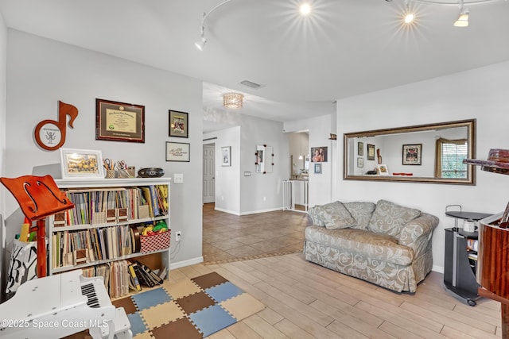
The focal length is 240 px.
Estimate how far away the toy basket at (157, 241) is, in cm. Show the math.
Edge pixels: (140, 245), (170, 239)
Actual size: about 32.9 cm
Size in the image = sqrt((170 - 140)^2 + (245 - 239)^2) = 31 px
Distance from the camera = focal length * actual size / size in the image = 240 * 32.9 / 31 = 254.7 cm
